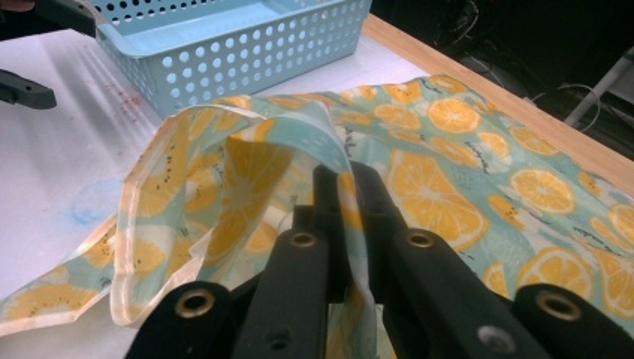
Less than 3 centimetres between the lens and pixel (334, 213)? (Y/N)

N

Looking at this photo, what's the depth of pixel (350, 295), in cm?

approx. 7.7 centimetres

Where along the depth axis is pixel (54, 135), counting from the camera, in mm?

approx. 294 millimetres

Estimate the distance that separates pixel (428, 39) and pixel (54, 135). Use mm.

approx. 1598 millimetres

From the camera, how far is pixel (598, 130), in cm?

approx. 150.6 centimetres

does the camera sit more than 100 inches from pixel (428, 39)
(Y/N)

N

